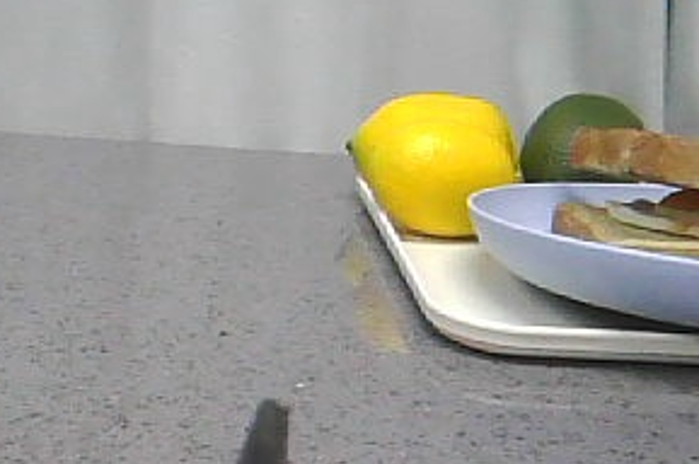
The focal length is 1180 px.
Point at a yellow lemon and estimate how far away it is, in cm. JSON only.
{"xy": [422, 165], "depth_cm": 57.4}
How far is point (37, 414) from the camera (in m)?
0.38
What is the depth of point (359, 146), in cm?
64.9
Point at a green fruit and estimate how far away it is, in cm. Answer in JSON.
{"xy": [545, 151], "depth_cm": 63.3}
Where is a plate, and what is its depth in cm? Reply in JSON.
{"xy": [685, 291], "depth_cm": 42.9}
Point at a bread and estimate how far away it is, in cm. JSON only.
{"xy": [627, 153], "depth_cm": 47.7}
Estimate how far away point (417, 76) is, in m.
0.78
